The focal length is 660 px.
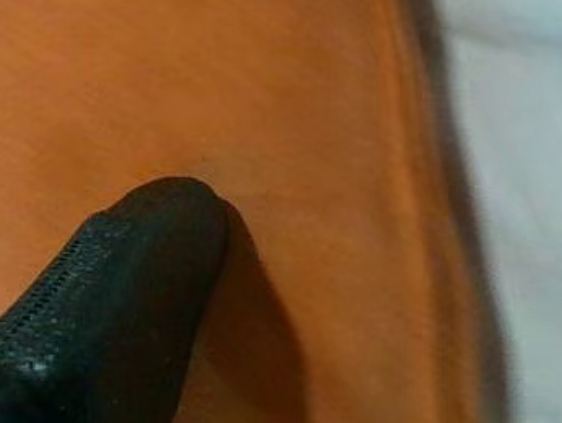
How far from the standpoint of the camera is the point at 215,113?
0.112 meters

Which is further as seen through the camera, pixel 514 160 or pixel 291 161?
pixel 514 160

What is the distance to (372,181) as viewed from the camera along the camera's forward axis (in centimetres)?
10.6

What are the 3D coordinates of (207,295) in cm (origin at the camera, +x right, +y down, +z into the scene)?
(-1.0, 1.1, 9.4)

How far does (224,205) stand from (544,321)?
0.216 feet

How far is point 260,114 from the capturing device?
11.2 centimetres

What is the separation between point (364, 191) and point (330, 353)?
0.084 feet

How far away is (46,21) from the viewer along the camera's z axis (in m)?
0.130

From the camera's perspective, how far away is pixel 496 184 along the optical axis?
143 millimetres

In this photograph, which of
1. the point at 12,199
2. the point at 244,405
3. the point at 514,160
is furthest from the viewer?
the point at 514,160

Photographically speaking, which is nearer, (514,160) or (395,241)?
(395,241)

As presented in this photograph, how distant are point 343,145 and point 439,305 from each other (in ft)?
0.098

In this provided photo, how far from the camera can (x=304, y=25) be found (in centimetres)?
11.4

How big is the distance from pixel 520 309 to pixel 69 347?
0.302 ft

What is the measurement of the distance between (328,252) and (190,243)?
0.024 meters

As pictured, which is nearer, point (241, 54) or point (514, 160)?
point (241, 54)

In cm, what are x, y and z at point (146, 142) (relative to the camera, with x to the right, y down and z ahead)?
(-2.2, -1.2, 11.3)

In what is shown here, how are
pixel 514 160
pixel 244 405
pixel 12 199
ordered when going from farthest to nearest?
pixel 514 160
pixel 12 199
pixel 244 405

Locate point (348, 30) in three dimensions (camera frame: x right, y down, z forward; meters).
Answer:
(0.012, -0.032, 0.114)

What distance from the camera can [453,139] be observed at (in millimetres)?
154

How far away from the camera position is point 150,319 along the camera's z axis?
0.251 ft

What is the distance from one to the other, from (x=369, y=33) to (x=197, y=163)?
0.038 m

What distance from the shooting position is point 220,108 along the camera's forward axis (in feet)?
0.367
